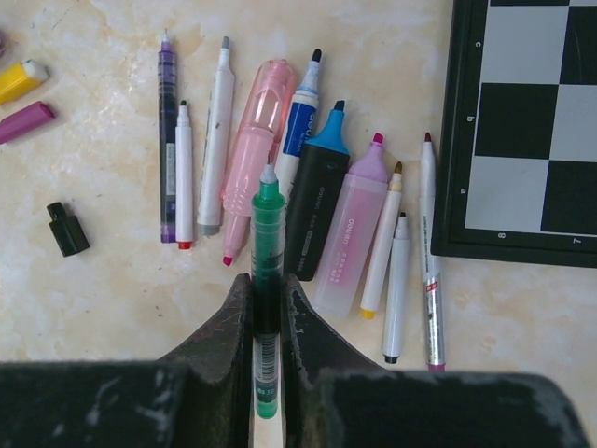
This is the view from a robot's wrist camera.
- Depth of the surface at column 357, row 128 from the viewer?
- 9.0in.
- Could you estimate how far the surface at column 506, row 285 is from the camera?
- 9.0in.
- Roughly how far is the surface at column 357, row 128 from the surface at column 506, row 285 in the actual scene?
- 4.7in.
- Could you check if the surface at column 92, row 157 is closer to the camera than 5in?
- No.
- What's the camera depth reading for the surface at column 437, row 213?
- 8.2in.
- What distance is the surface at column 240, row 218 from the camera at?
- 9.0in.
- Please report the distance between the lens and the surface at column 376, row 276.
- 8.8in.
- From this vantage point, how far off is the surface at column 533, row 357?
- 9.1in.
